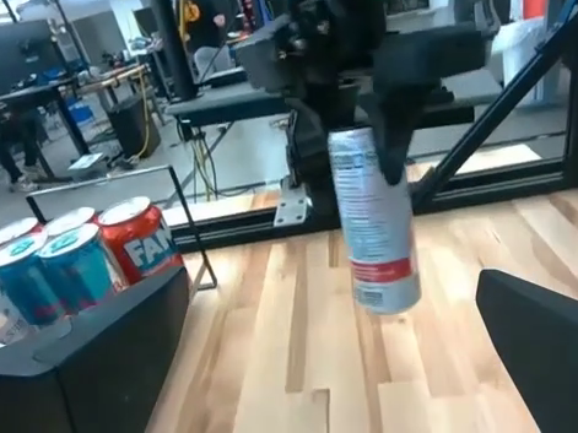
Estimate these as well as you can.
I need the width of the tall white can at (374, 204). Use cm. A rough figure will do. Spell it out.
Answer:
six centimetres
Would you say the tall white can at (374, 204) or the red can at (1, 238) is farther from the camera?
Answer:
the red can
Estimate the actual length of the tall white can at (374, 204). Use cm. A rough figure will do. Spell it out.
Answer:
fifteen centimetres
